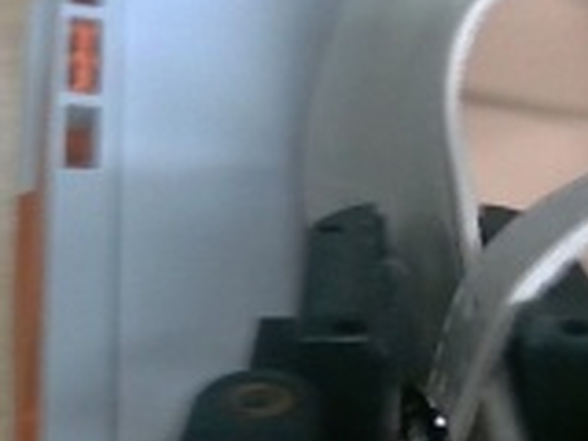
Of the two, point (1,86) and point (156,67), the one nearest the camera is point (156,67).
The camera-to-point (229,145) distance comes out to 13.2 centimeters.
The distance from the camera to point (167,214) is 12.5 centimeters.
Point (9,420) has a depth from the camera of 27.0 centimeters.
